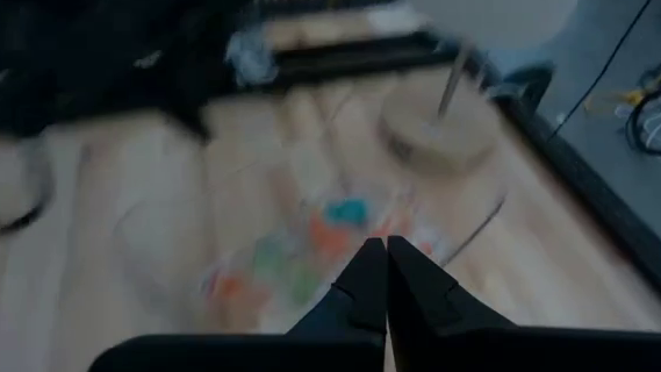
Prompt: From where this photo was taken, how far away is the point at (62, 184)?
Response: about 40.8 centimetres

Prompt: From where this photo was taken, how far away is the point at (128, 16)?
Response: about 18.8 centimetres

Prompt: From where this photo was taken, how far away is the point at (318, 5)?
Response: about 65.7 centimetres

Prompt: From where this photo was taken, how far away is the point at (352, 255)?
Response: about 36.5 centimetres

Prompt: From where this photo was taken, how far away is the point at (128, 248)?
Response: about 36.3 centimetres

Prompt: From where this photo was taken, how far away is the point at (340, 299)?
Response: about 6.9 centimetres

